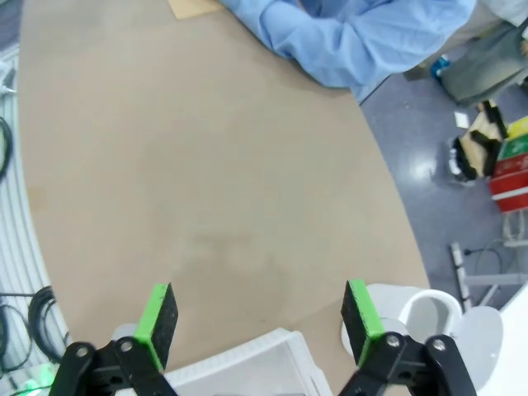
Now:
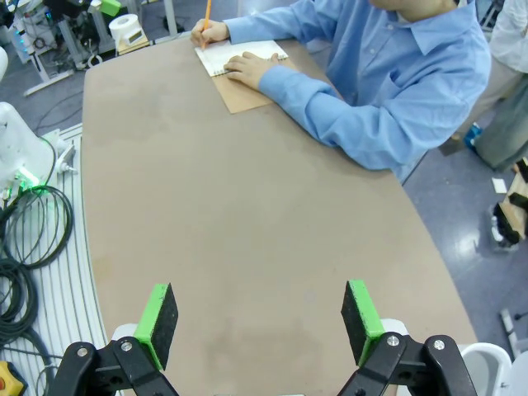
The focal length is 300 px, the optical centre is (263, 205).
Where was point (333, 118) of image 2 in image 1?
[291, 28]
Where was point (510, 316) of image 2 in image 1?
[460, 250]
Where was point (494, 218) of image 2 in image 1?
[453, 150]
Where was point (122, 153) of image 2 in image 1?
[58, 69]
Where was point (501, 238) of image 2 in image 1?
[458, 172]
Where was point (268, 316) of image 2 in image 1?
[209, 241]
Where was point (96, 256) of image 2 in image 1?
[32, 185]
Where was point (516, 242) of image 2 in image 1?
[472, 179]
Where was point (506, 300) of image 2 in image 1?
[457, 233]
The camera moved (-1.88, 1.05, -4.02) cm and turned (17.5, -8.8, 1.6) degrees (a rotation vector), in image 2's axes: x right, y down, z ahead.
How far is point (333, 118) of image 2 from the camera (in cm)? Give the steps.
In image 1: (291, 28)
Lens distortion: too large to triangulate
Estimated depth ≈ 53.8 cm
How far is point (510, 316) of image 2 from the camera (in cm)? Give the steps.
In image 1: (460, 250)
Lens distortion: too large to triangulate
Estimated depth ≈ 127.5 cm
